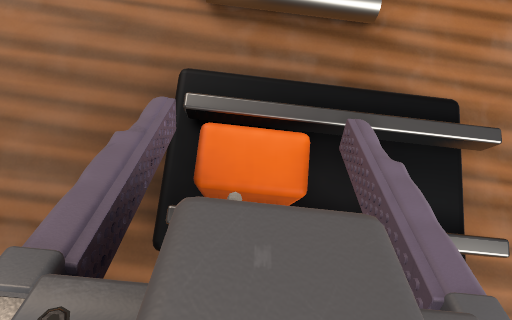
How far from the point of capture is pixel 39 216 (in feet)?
0.753

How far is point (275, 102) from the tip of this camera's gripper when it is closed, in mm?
29

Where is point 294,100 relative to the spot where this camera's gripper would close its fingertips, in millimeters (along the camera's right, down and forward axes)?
(21, -19, 43)

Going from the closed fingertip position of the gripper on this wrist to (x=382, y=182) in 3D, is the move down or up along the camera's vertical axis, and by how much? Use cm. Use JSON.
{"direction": "down", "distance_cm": 2.5}

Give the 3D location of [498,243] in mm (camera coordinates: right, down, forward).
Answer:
(127, 44, 181)

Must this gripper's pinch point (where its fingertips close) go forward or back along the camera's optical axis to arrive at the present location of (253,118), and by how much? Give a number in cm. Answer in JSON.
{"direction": "forward", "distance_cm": 2.4}

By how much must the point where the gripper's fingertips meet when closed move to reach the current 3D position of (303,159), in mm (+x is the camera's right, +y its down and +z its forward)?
(19, 17, -16)

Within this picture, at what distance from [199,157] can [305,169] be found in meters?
0.046

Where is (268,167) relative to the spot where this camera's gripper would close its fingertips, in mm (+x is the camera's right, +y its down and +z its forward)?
(3, 21, -18)

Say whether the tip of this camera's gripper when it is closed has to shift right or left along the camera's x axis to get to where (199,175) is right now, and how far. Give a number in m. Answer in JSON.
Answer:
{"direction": "left", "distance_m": 0.026}

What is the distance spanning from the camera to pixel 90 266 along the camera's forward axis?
8.4 centimetres

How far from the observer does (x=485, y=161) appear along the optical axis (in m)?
0.258

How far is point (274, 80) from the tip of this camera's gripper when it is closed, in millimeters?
57

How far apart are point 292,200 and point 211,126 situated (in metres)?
0.050

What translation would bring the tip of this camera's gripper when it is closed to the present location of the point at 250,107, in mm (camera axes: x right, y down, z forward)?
(-5, -11, 21)

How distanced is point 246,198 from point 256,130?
36 millimetres

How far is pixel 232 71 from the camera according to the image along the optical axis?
26.1 cm

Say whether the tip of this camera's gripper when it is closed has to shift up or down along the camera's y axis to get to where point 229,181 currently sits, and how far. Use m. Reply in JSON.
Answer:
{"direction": "down", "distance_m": 0.027}

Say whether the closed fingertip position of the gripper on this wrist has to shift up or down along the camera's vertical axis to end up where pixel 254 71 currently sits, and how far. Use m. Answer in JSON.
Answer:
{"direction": "up", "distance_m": 0.050}

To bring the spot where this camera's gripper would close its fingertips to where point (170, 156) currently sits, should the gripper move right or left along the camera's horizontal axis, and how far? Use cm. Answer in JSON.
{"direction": "left", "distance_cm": 5.1}
